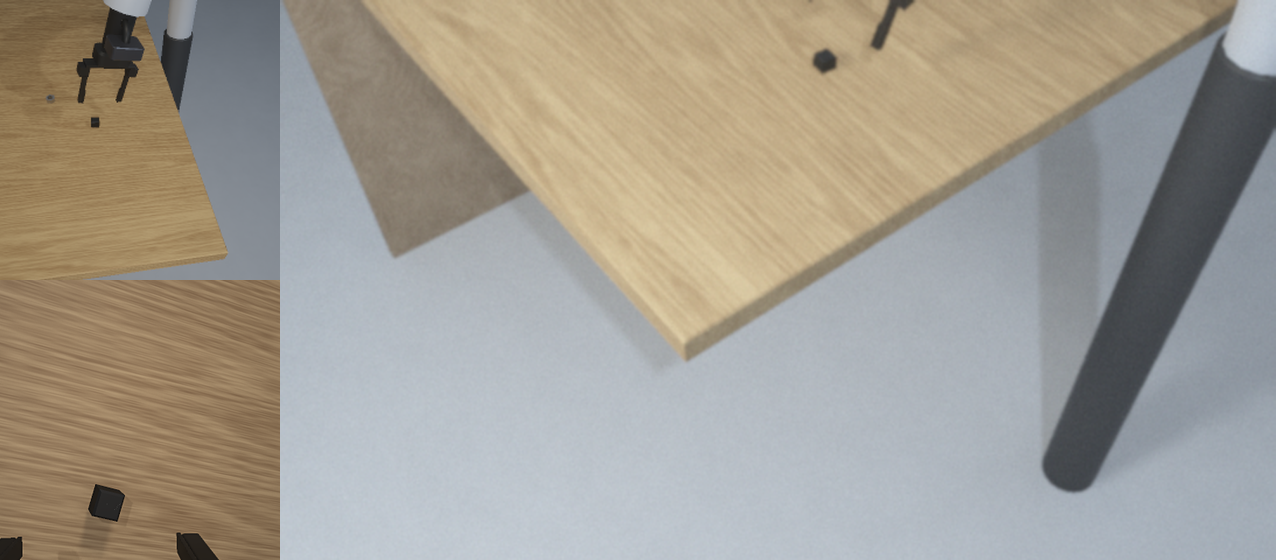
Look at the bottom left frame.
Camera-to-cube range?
190 millimeters.

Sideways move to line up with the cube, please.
Right: 2 millimeters.

